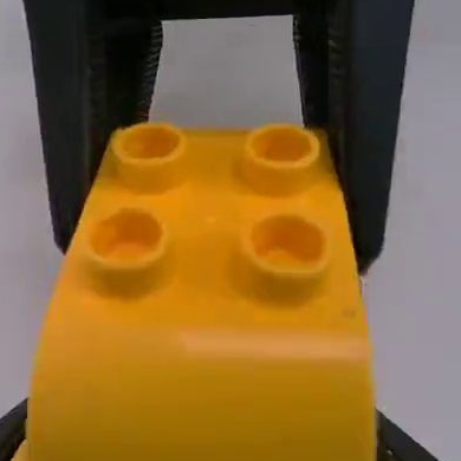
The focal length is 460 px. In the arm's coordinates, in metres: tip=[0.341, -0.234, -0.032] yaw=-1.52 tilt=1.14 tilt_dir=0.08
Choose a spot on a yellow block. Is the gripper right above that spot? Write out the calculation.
Yellow block: pixel (202, 426)
Spot straight below the gripper: (191, 420)
Offset right in the image ≈ 0.005 m
Offset up in the image ≈ -0.017 m
Image right, in the arm's axes = (cos(yaw), sin(yaw)) = (cos(-1.52), sin(-1.52)) = (0.051, -0.999)
Image up, in the arm's axes = (-sin(yaw), cos(yaw)) = (0.999, 0.051)
Move = offset right × image right + offset up × image up = 0.005 × (0.051, -0.999) + (-0.017) × (0.999, 0.051) = (-0.017, -0.006) m
Target = tip + move = (0.341, -0.234) + (-0.017, -0.006) = (0.324, -0.240) m
Length of the move = √((-0.017)² + (-0.006)²) = 0.018 m
Lined up (within 0.02 m)? 0.018 < 0.02, so yes
